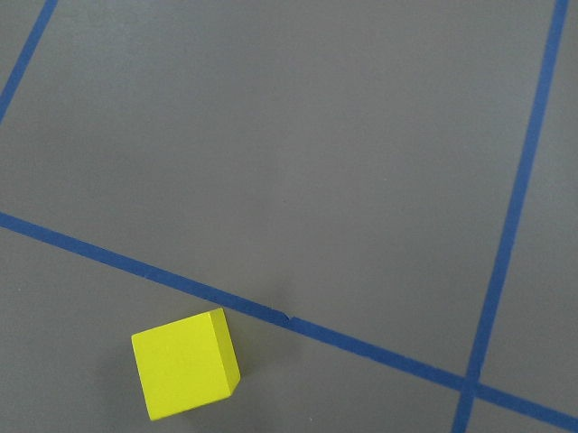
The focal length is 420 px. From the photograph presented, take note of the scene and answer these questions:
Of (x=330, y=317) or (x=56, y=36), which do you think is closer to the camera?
(x=330, y=317)

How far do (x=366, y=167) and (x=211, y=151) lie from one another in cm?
11.1

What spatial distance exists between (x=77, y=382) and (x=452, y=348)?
24.4 cm

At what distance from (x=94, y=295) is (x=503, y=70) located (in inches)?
13.20

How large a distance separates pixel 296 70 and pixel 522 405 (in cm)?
27.5

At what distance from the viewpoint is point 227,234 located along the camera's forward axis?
28.9cm

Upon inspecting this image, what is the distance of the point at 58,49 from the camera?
0.316 metres

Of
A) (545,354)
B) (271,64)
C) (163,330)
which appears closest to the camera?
(163,330)

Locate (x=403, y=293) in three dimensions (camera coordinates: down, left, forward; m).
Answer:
(0.051, -0.077, 0.281)

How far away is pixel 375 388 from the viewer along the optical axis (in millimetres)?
269

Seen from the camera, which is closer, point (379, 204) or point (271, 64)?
point (379, 204)

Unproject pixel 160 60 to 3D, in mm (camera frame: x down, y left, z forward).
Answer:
(-118, 97, 315)

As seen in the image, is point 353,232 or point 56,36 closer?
point 353,232

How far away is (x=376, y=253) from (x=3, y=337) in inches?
10.01

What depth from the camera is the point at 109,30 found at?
0.319m

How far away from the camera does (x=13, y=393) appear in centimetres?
26.8

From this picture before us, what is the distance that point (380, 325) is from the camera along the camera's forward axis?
0.908 ft

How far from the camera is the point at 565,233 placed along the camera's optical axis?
0.289 metres

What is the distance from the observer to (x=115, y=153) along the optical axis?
11.82 inches

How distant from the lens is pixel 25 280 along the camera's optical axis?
28.2 centimetres

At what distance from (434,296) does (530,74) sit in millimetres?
184

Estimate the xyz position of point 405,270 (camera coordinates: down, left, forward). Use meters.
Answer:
(0.035, -0.079, 0.284)

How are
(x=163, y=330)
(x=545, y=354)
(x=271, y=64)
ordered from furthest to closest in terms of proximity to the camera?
(x=271, y=64) > (x=545, y=354) > (x=163, y=330)
